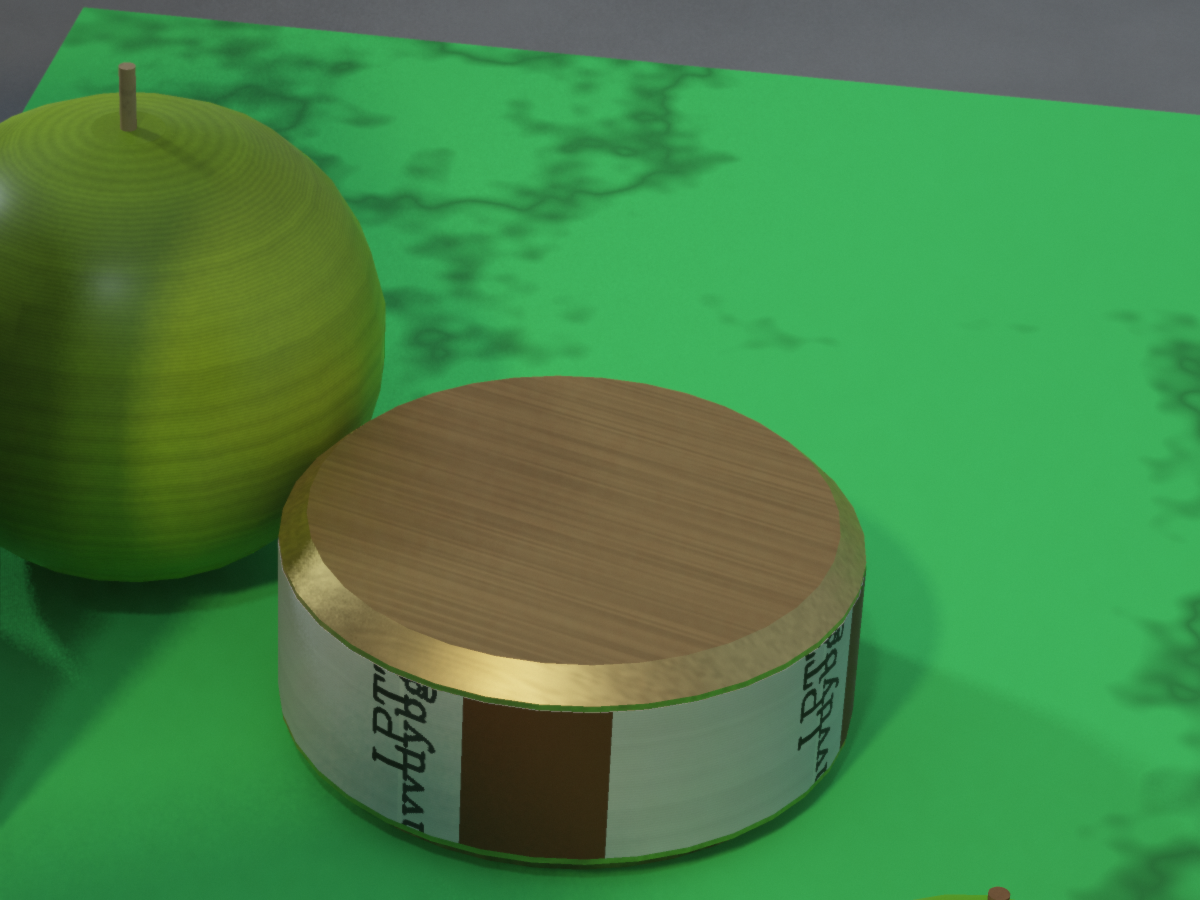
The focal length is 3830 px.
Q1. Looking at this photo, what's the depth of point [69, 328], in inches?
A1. 21.7

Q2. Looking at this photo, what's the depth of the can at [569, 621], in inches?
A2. 20.8

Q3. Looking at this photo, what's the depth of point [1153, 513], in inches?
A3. 24.6

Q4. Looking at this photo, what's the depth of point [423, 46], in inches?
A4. 29.9

